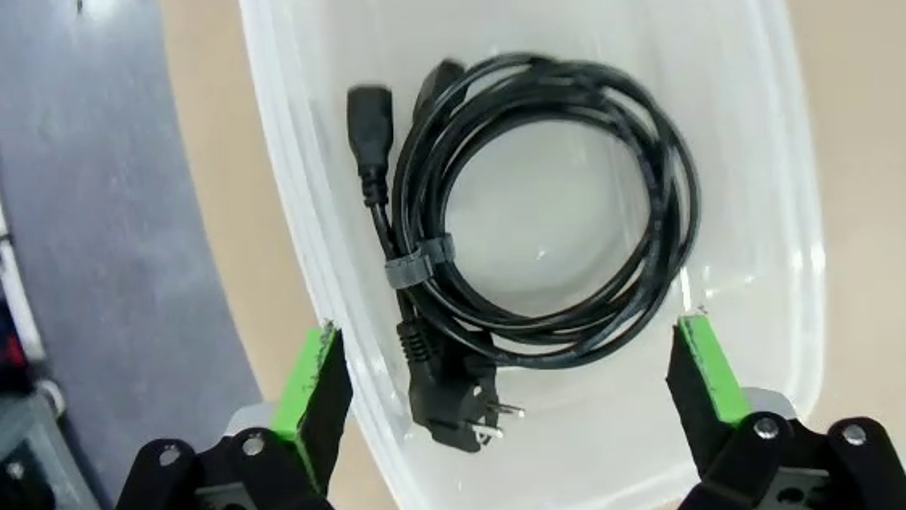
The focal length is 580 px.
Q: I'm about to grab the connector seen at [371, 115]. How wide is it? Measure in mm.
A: ~19 millimetres.
